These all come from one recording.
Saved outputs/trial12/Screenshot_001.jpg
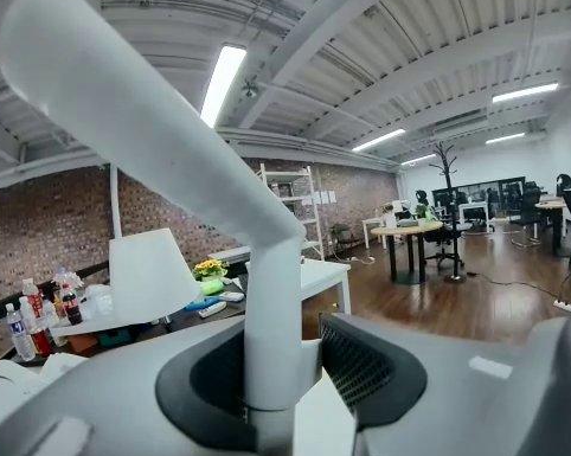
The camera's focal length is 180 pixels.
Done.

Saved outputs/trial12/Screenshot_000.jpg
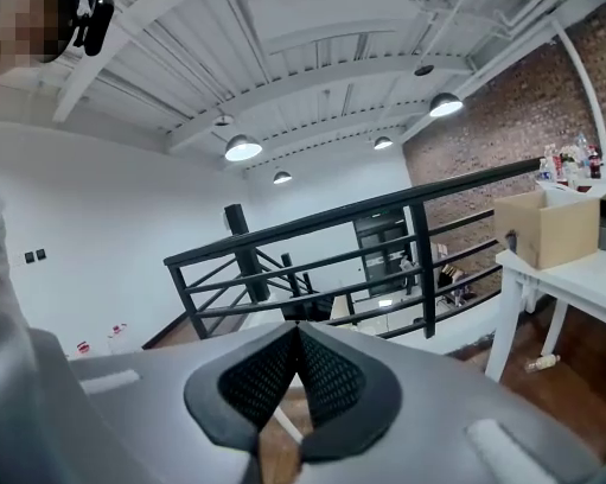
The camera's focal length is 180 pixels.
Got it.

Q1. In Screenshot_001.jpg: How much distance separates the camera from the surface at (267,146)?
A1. about 3.47 meters

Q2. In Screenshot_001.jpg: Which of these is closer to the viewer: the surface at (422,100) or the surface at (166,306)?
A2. the surface at (166,306)

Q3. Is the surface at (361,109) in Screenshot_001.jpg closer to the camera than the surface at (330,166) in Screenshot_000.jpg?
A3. yes

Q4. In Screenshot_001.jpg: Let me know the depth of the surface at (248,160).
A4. about 3.24 meters

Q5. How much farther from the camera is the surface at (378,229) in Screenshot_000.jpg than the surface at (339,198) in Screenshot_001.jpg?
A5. 1.58 meters

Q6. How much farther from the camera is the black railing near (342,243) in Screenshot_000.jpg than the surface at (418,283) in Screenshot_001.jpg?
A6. 3.93 meters

